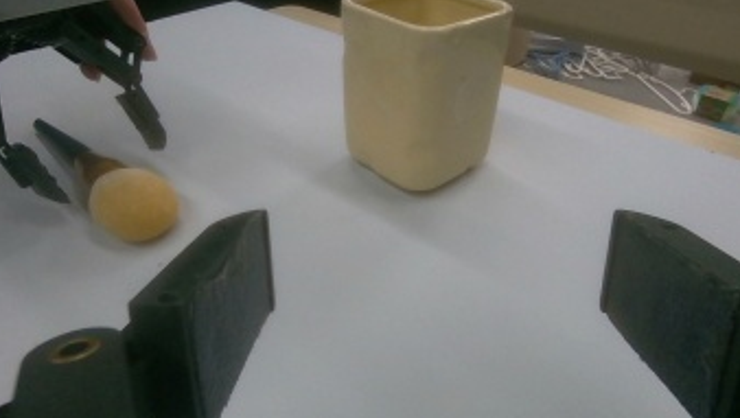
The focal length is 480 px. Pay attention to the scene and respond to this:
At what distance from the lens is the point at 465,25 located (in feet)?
0.81

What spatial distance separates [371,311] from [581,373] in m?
0.10

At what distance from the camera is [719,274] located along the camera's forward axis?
0.07 metres

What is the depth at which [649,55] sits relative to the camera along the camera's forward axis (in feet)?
4.59

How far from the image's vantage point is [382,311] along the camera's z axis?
238mm

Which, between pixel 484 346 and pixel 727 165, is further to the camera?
pixel 727 165

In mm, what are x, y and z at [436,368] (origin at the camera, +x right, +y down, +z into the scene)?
(30, 71, 212)

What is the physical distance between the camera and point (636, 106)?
18.30 inches

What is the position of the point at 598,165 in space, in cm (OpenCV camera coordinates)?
(16.9, -3.2, 34.3)

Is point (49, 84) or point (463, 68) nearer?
point (463, 68)

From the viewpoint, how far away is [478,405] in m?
0.20

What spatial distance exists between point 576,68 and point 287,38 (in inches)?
76.92

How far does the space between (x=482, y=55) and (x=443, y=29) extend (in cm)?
3.9

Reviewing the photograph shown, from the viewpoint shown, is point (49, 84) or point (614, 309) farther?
point (49, 84)

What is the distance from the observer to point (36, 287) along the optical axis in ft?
0.82

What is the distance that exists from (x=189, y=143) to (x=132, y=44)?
0.08m

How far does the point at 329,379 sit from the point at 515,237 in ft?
0.46

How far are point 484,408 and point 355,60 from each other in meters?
0.20

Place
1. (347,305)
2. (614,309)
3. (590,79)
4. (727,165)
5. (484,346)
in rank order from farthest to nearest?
(590,79) → (727,165) → (347,305) → (484,346) → (614,309)

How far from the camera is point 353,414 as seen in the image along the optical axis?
0.643 ft

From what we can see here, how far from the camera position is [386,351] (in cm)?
22.0

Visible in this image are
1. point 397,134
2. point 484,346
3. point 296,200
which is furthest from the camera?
point 296,200

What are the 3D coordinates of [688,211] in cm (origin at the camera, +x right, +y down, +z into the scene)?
(21.0, 0.1, 30.1)
